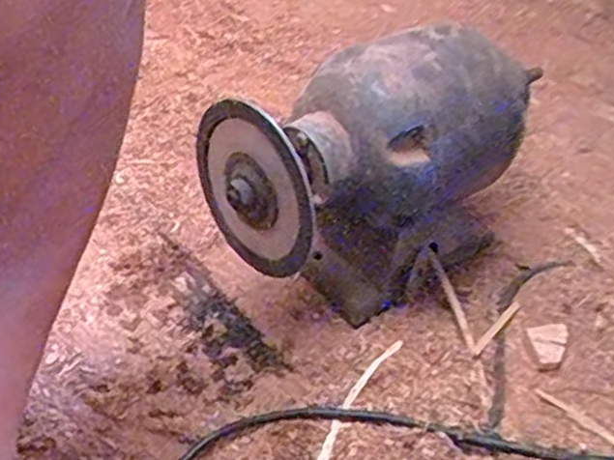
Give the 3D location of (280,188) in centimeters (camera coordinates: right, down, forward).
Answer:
(-1.7, -2.6, 48.7)

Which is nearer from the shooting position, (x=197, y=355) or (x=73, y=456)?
(x=73, y=456)

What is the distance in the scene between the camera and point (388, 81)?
1.758 ft

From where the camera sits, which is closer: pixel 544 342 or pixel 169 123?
pixel 544 342

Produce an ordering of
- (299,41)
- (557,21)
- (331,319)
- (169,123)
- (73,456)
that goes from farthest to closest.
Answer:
(557,21) > (299,41) > (169,123) > (331,319) > (73,456)

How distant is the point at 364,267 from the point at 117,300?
0.667ft

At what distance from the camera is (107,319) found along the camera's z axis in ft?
1.915

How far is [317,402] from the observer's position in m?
0.546

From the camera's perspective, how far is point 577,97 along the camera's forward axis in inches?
39.63

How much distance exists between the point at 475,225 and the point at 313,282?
8.89 inches

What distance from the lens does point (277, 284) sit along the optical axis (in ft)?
2.078

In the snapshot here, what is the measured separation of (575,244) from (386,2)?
51.3 cm

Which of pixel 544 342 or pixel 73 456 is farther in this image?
pixel 544 342

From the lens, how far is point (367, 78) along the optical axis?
0.538 meters

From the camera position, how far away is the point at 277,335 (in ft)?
1.950

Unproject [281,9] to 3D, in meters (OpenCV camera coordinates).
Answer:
(-0.034, -0.300, 1.046)

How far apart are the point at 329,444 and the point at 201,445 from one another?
8.5 cm

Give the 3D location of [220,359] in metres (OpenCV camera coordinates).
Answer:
(-0.064, 0.096, 0.569)

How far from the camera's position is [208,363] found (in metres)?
0.565

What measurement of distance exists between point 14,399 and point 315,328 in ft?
1.084

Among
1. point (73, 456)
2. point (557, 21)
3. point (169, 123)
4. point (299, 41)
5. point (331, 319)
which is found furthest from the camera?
point (557, 21)

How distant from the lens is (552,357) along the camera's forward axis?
627 millimetres

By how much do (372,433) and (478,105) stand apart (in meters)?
0.244
